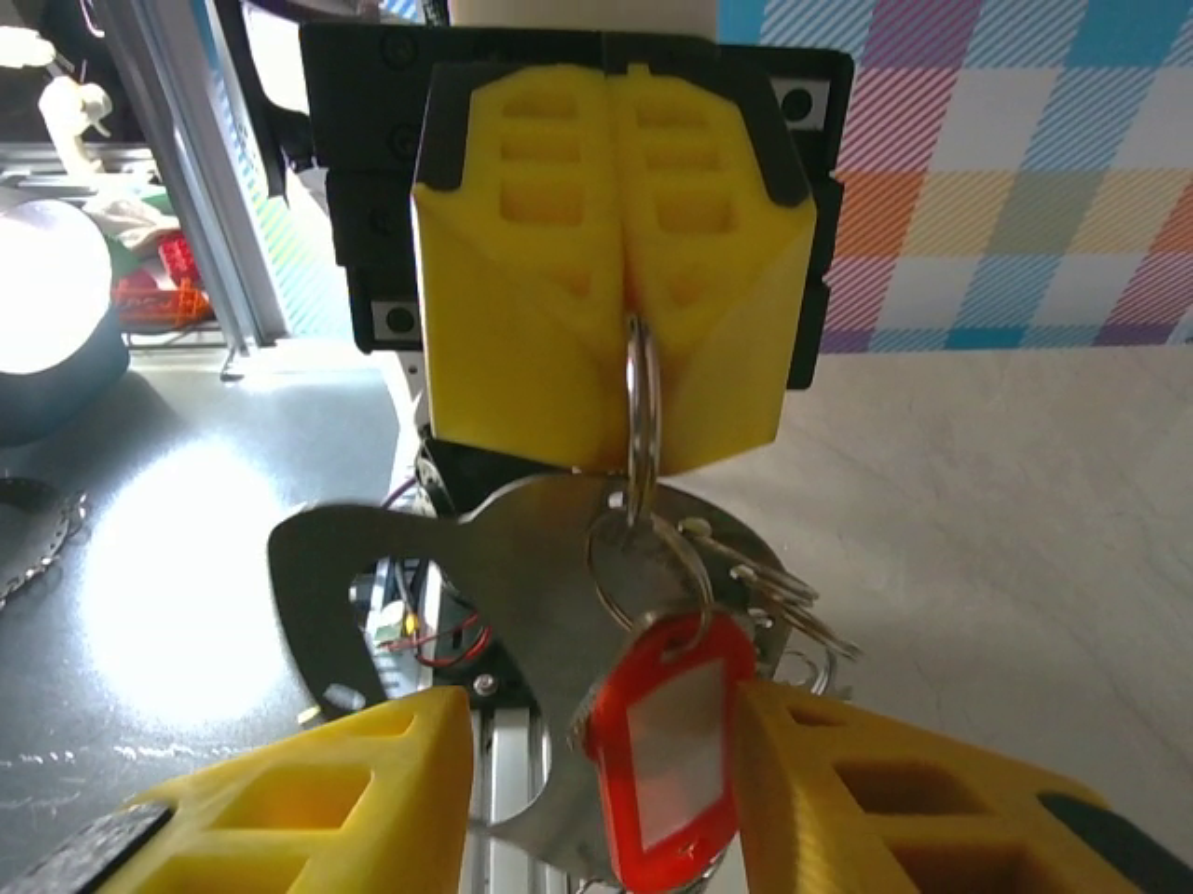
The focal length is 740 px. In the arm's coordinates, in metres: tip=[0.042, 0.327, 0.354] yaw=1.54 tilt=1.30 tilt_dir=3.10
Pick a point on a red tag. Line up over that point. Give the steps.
Red tag: pixel (657, 744)
Going straight down, the gripper lands at: (599, 725)
Gap right in the image ~ 0.007 m
Gap up in the image ~ -0.003 m
Image right, in the arm's axes = (cos(yaw), sin(yaw)) = (cos(1.54), sin(1.54)) = (0.031, 1.000)
Image up, in the arm's axes = (-sin(yaw), cos(yaw)) = (-1.000, 0.031)
Move = gap right * image right + gap up * image up = 0.007 * (0.031, 1.000) + (-0.003) * (-1.000, 0.031) = (0.003, 0.007) m
New position = tip + move = (0.042, 0.327) + (0.003, 0.007) = (0.045, 0.334) m
Distance to move = sqrt(0.003**2 + 0.007**2) = 0.008 m
Lined up to begin with (within 0.02 m)? 0.008 < 0.02, so yes
